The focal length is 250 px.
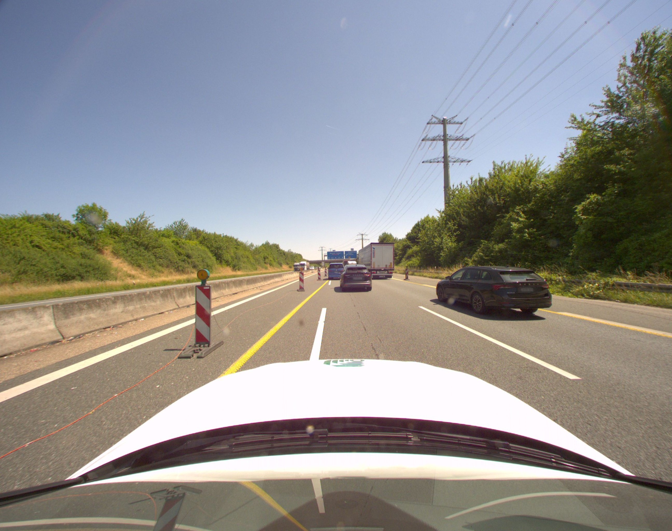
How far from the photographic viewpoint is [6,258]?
873 inches

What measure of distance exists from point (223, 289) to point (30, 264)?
24.1 meters

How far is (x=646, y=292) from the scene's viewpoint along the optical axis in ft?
31.2

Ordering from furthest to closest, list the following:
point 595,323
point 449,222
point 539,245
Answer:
point 449,222 > point 539,245 > point 595,323

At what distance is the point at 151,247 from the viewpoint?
1701 inches

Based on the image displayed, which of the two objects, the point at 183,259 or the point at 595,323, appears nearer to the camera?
the point at 595,323

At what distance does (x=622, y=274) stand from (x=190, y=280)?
153 feet

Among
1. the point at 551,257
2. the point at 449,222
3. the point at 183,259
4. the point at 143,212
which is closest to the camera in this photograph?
the point at 551,257

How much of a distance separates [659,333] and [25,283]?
3792cm

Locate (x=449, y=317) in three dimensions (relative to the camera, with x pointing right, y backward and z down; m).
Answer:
(3.12, -7.20, 1.51)

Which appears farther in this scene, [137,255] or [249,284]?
[137,255]

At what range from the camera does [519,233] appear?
2281 cm

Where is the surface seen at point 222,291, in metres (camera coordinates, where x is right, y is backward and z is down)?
(-6.43, -13.69, 1.45)

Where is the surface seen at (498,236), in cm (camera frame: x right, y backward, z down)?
(1558, -2491, -267)

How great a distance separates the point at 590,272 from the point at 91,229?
4943cm

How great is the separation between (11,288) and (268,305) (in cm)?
2638

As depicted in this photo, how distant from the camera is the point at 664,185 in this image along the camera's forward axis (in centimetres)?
1334

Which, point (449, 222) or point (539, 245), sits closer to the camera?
point (539, 245)

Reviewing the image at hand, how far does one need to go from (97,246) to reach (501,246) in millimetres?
48655

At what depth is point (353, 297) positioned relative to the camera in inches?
471

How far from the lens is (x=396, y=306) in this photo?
9.33 metres

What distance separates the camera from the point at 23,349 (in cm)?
474

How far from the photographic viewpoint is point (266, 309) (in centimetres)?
884
